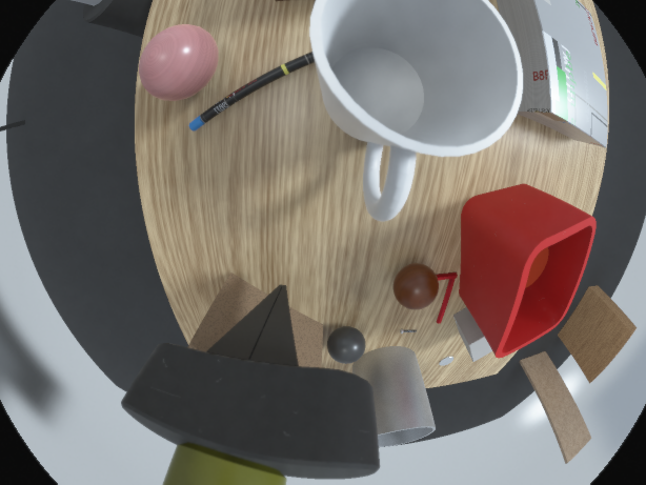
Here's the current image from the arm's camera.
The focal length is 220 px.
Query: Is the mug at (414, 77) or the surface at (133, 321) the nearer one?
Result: The mug at (414, 77).
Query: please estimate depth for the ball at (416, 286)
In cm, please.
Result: 15.9 centimeters.
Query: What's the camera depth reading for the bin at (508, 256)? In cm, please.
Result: 10.7 centimeters.
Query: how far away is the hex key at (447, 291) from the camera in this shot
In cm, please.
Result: 19.8 centimeters.
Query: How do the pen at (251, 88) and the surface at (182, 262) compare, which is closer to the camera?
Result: The pen at (251, 88).
